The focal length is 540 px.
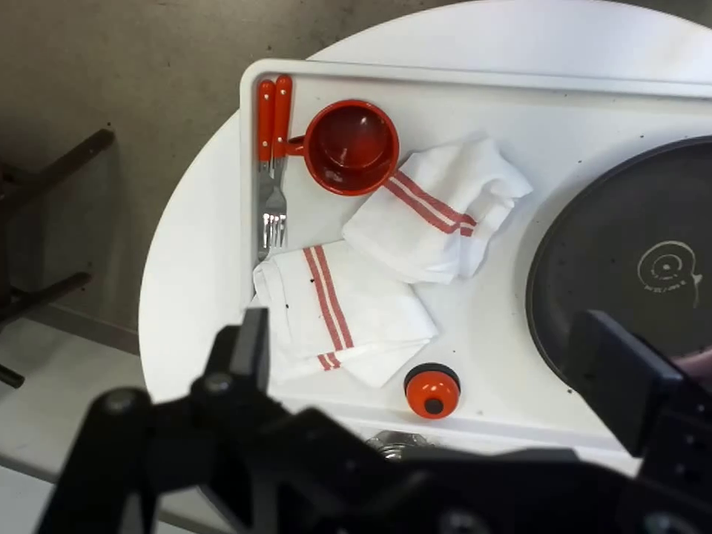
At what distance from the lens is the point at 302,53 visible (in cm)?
129.5

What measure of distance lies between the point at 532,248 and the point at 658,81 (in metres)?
0.201

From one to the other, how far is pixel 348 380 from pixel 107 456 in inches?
25.63

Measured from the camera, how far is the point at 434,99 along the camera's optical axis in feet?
1.848

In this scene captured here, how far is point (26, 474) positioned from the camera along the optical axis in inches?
45.20

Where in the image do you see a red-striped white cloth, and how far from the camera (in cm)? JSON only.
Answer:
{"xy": [443, 222], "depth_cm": 54.8}

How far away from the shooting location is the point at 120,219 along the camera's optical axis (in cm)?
153.2

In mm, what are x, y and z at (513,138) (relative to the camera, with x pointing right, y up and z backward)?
(162, 133, -578)

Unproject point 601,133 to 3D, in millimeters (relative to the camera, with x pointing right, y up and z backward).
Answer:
(246, 135, -571)

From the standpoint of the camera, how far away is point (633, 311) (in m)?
0.654

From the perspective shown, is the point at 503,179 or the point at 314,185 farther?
the point at 314,185

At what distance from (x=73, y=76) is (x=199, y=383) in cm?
153.6

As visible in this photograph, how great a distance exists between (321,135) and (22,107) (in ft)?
4.114

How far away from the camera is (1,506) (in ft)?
3.484

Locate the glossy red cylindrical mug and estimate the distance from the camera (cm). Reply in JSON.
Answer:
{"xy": [352, 146], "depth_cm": 58.1}

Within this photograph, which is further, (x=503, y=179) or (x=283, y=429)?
(x=503, y=179)

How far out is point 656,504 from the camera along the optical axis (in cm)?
8.1

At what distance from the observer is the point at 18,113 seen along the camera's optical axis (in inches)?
56.07

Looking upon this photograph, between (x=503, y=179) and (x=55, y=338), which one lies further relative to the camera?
(x=55, y=338)

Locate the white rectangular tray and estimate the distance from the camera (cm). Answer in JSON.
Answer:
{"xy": [468, 79], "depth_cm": 53.8}
